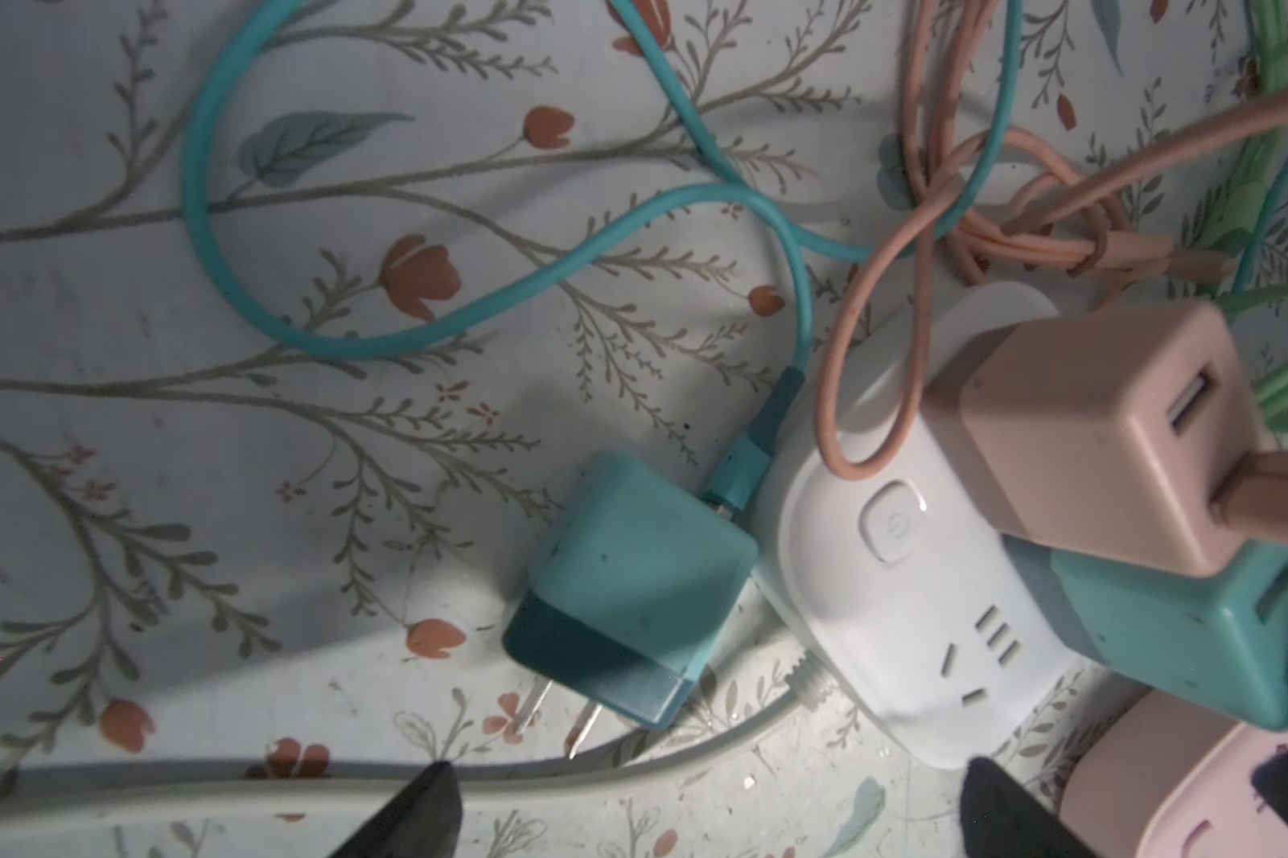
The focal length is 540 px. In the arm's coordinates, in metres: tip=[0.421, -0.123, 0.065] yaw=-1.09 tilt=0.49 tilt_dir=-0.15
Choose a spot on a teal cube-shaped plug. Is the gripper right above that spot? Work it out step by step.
Teal cube-shaped plug: pixel (640, 571)
Going straight down, the gripper lands at: (670, 725)
Offset right in the picture ≈ -0.007 m
Offset up in the picture ≈ 0.033 m
Picture right, in the arm's axes = (cos(yaw), sin(yaw)) = (cos(-1.09), sin(-1.09)) = (0.462, -0.887)
Picture up, in the arm's axes = (-sin(yaw), cos(yaw)) = (0.887, 0.462)
Move = offset right · picture right + offset up · picture up = -0.007 · (0.462, -0.887) + 0.033 · (0.887, 0.462) = (0.026, 0.021) m
New position = tip + move = (0.421, -0.123) + (0.026, 0.021) = (0.447, -0.102) m
Length of the move = √(0.026² + 0.021²) = 0.033 m
Lined up (within 0.02 m)? 0.033 ≥ 0.02, so no
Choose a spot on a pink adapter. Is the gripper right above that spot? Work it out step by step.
Pink adapter: pixel (1166, 809)
Going straight down, the gripper lands at: (670, 725)
Offset right in the picture ≈ 0.162 m
Offset up in the picture ≈ -0.053 m
Picture right, in the arm's axes = (cos(yaw), sin(yaw)) = (cos(-1.09), sin(-1.09)) = (0.462, -0.887)
Picture up, in the arm's axes = (-sin(yaw), cos(yaw)) = (0.887, 0.462)
Move = offset right · picture right + offset up · picture up = 0.162 · (0.462, -0.887) + (-0.053) · (0.887, 0.462) = (0.028, -0.168) m
New position = tip + move = (0.421, -0.123) + (0.028, -0.168) = (0.449, -0.291) m
Length of the move = √(0.028² + (-0.168)²) = 0.170 m
Lined up (within 0.02 m)? 0.170 ≥ 0.02, so no
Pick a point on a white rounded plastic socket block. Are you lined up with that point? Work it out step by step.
White rounded plastic socket block: pixel (887, 574)
Going straight down, the gripper lands at: (670, 725)
Offset right in the picture ≈ 0.051 m
Offset up in the picture ≈ 0.028 m
Picture right, in the arm's axes = (cos(yaw), sin(yaw)) = (cos(-1.09), sin(-1.09)) = (0.462, -0.887)
Picture up, in the arm's axes = (-sin(yaw), cos(yaw)) = (0.887, 0.462)
Move = offset right · picture right + offset up · picture up = 0.051 · (0.462, -0.887) + 0.028 · (0.887, 0.462) = (0.048, -0.032) m
New position = tip + move = (0.421, -0.123) + (0.048, -0.032) = (0.469, -0.155) m
Length of the move = √(0.048² + (-0.032)²) = 0.058 m
Lined up (within 0.02 m)? 0.058 ≥ 0.02, so no
